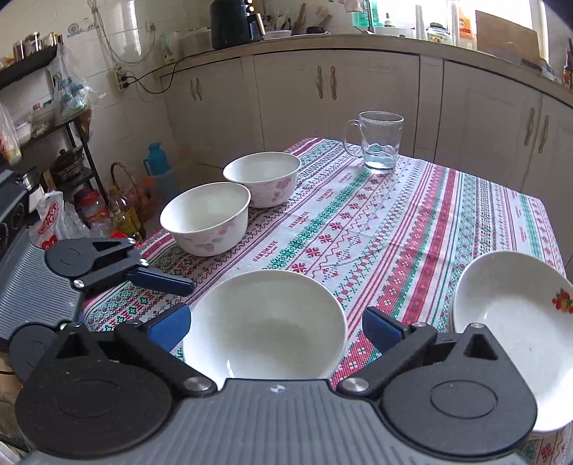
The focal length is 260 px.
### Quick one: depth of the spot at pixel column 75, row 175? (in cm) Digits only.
112.4

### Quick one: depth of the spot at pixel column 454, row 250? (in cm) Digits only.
27.4

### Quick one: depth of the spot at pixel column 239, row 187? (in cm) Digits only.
33.3

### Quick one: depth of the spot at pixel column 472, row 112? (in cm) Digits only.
65.1

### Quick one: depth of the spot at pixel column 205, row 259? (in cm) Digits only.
31.2

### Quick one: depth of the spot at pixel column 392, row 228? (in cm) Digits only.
32.0

